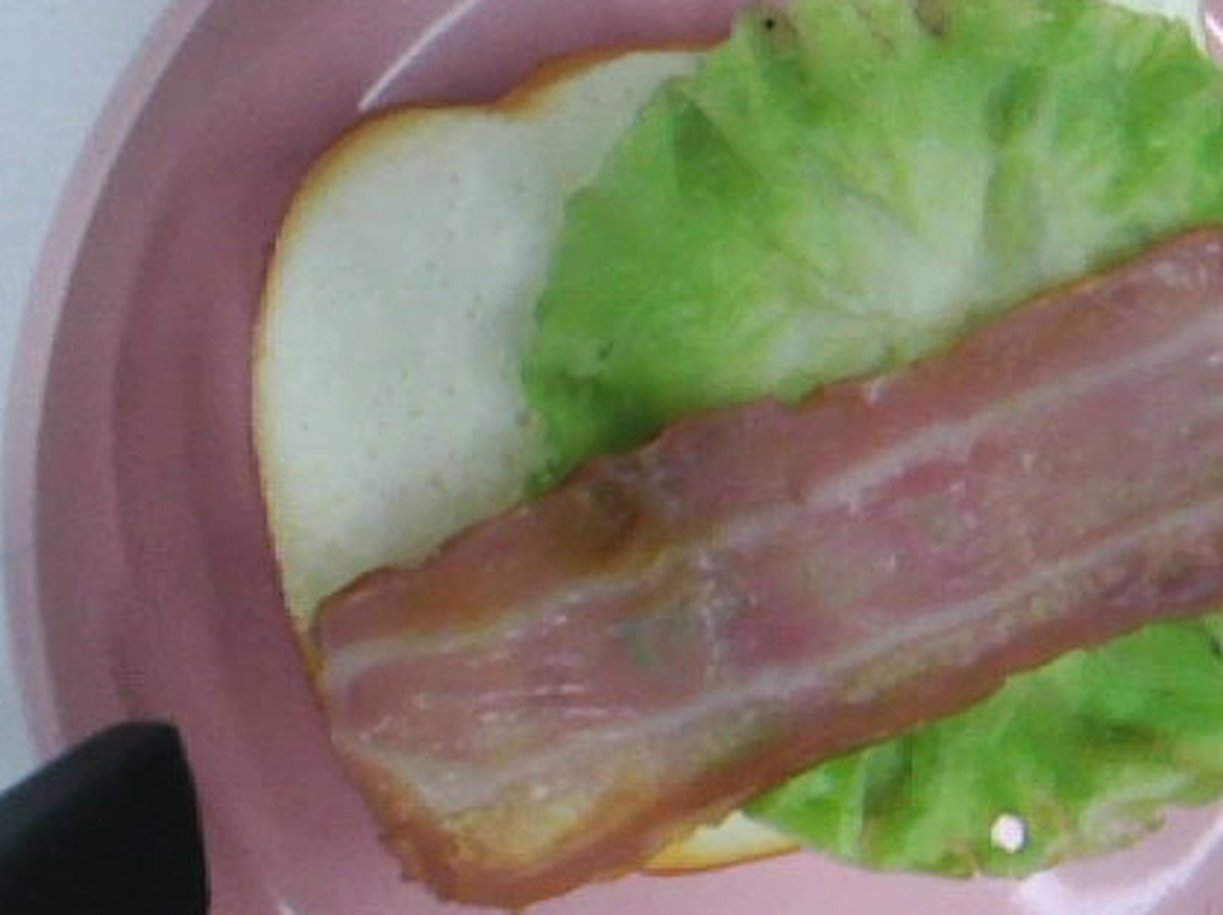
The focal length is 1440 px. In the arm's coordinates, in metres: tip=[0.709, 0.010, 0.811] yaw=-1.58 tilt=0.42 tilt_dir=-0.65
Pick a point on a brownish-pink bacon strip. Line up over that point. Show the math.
Brownish-pink bacon strip: at (749, 596)
Spot straight below the gripper: (659, 699)
Gap right in the image ≈ 0.011 m
Gap up in the image ≈ 0.012 m
Image right, in the arm's axes = (cos(yaw), sin(yaw)) = (cos(-1.58), sin(-1.58)) = (-0.009, -1.000)
Image up, in the arm's axes = (-sin(yaw), cos(yaw)) = (1.000, -0.009)
Move = gap right × image right + gap up × image up = 0.011 × (-0.009, -1.000) + 0.012 × (1.000, -0.009) = (0.012, -0.011) m
Target = tip + move = (0.709, 0.010) + (0.012, -0.011) = (0.721, -0.001) m
Distance to move = √(0.012² + (-0.011)²) = 0.016 m
Lined up before moving (within 0.02 m)? 0.016 < 0.02, so yes
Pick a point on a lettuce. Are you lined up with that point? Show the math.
Lettuce: at (942, 136)
Spot straight below the gripper: (659, 699)
Gap right in the image ≈ 0.037 m
Gap up in the image ≈ 0.068 m
Image right, in the arm's axes = (cos(yaw), sin(yaw)) = (cos(-1.58), sin(-1.58)) = (-0.009, -1.000)
Image up, in the arm's axes = (-sin(yaw), cos(yaw)) = (1.000, -0.009)
Move = gap right × image right + gap up × image up = 0.037 × (-0.009, -1.000) + 0.068 × (1.000, -0.009) = (0.068, -0.038) m
Target = tip + move = (0.709, 0.010) + (0.068, -0.038) = (0.777, -0.028) m
Distance to move = √(0.068² + (-0.038)²) = 0.078 m
Lined up (within 0.02 m)? 0.078 ≥ 0.02, so no
